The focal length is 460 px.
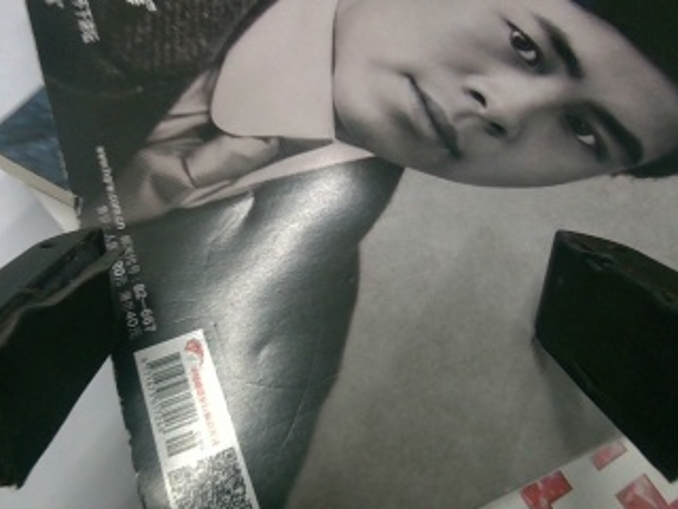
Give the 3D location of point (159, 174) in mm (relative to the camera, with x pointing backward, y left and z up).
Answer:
(-96, 39, 17)

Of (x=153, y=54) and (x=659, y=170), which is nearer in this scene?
(x=153, y=54)

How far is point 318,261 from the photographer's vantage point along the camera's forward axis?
9.4 centimetres

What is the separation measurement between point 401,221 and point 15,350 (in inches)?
2.92

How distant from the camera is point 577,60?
5.67 inches

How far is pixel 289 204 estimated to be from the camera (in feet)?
0.32

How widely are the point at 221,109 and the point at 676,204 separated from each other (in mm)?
118

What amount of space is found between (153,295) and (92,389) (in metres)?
0.06

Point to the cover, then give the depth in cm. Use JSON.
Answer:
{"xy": [325, 319], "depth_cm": 9.0}

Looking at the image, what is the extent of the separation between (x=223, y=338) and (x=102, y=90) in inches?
2.59

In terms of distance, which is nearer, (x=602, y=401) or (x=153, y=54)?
(x=602, y=401)

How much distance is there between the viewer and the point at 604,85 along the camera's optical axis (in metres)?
0.14

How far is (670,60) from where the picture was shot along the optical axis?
5.90 inches

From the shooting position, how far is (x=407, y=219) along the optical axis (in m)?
0.10

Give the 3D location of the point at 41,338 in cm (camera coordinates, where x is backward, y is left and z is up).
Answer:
(-6.3, 4.3, -1.2)

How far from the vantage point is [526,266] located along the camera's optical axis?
10.1cm

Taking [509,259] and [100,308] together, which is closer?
[100,308]

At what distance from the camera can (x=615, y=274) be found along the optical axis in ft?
0.26
